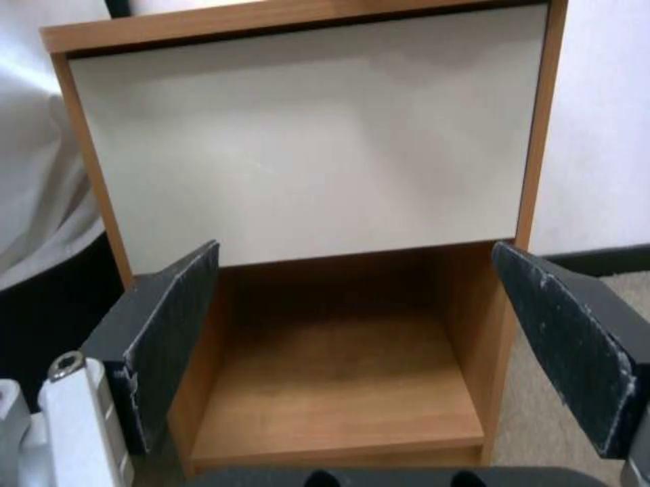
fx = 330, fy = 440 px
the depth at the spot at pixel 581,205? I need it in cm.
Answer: 63.8 cm
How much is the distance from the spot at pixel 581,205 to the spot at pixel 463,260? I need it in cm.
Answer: 38.0 cm
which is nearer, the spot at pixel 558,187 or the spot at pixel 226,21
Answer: the spot at pixel 226,21
